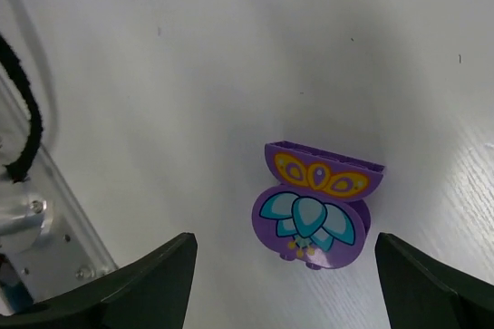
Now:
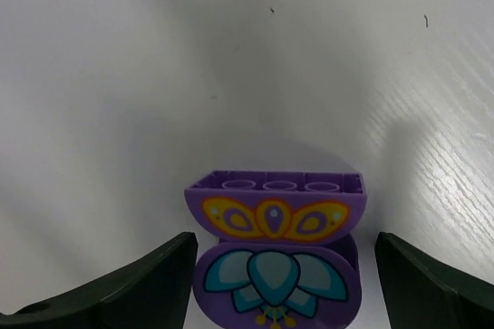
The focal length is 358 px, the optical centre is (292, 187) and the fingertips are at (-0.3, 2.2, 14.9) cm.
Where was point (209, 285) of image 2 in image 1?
[264, 212]
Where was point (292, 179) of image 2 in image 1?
[337, 157]
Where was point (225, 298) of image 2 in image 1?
[271, 224]
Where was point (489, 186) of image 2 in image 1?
[493, 184]
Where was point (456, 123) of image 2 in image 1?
[473, 134]
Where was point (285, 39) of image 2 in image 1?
[358, 59]
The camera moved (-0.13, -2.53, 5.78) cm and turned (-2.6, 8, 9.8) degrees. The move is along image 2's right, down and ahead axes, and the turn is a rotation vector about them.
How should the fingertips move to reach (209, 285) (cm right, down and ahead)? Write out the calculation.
Match in image 1: (264, 212)
Lens distortion: small
With the camera's turn undone = (264, 212) rotated by (2.6, -8, -9.8) degrees = (217, 205)
Parallax in y = 205 - 285 = -80 px
Pixels from centre = 205 - 187 = 18 px
Depth = (focal length * move down - pixels from centre * move ahead) / parallax = (358 * (-2.53) - 18 * 5.78) / (-80) = (-905.74 - 104.04) / (-80) = -1009.78 / (-80) = 12.6 cm
Right of the camera = (x - centre x) * depth / focal length = (209 - 292) * 12.6 / 358 = -2.9 cm
Down from the camera = (y - centre y) * depth / focal length = (285 - 187) * 12.6 / 358 = 3.4 cm
From the fingertips = (right, down, depth) - fingertips = (-2.9, 3.4, 12.6) - (-0.3, 2.2, 14.9) = (-2.6, 1.2, -2.3) cm
Would the fingertips close on that exact spot? maybe
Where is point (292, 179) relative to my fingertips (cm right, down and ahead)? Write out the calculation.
Match in image 1: (337, 157)
Lens distortion: small
With the camera's turn undone = (337, 157) rotated by (2.6, -8, -9.8) degrees = (280, 138)
Parallax in y = 138 - 179 = -41 px
Pixels from centre = 138 - 187 = -49 px
Depth = (focal length * move down - pixels from centre * move ahead) / parallax = (358 * (-2.53) - (-49) * 5.78) / (-41) = (-905.74 - (-283.22)) / (-41) = -622.52 / (-41) = 15.2 cm
Right of the camera = (x - centre x) * depth / focal length = (292 - 292) * 15.2 / 358 = 0.0 cm
Down from the camera = (y - centre y) * depth / focal length = (179 - 187) * 15.2 / 358 = -0.3 cm
From the fingertips = (right, down, depth) - fingertips = (0.0, -0.3, 15.2) - (-0.3, 2.2, 14.9) = (0.3, -2.5, 0.3) cm
Would the fingertips close on that exact spot? no
